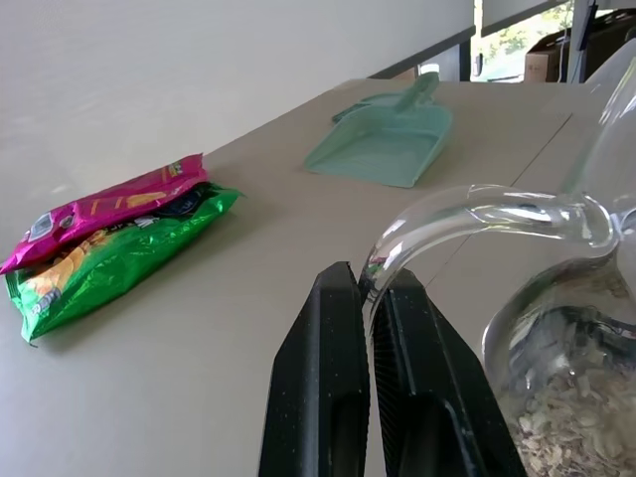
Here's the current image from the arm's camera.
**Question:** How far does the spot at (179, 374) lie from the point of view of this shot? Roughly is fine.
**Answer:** 24 centimeters.

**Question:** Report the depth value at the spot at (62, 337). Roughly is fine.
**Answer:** Its depth is about 29 centimeters.

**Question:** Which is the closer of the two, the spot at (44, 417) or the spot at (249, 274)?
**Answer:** The spot at (44, 417) is nearer.

